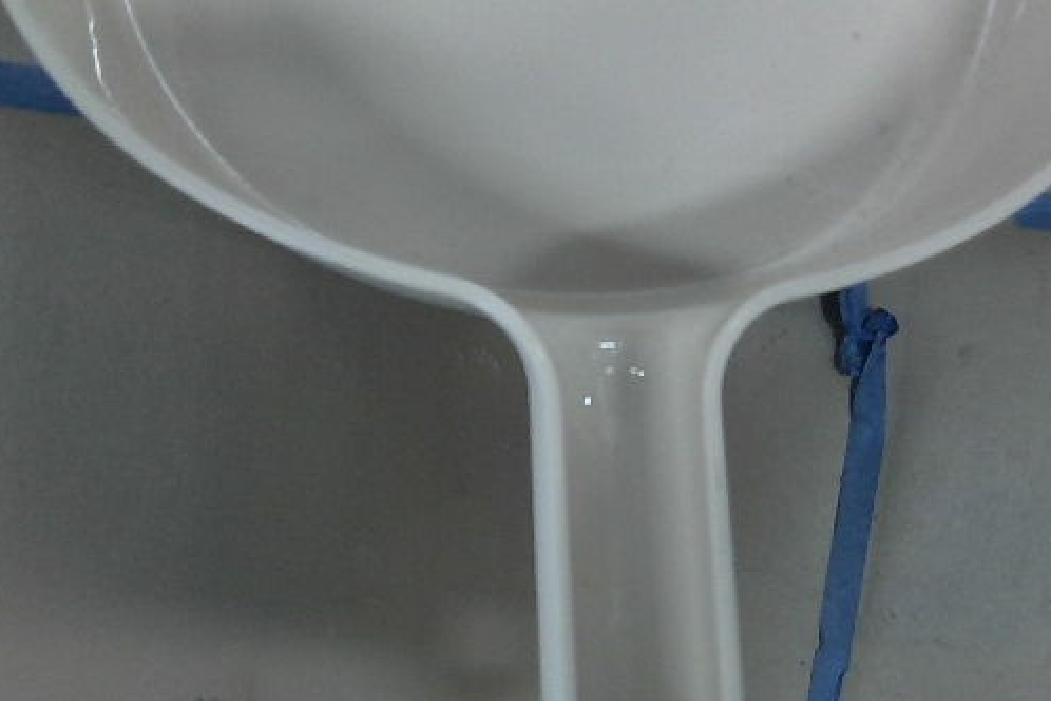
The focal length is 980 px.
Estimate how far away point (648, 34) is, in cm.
22.5
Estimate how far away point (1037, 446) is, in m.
0.259
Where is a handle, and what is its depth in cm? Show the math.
Position in the image: (640, 670)
Endpoints: (543, 660), (737, 651)
Apparent span = sqrt((737 - 543)^2 + (660 - 651)^2) = 194 px
Real span ≈ 3.1 cm
Depth = focal length * real span / apparent span = 980 * 3.1 / 194 = 15.7 cm
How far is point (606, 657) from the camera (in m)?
0.159
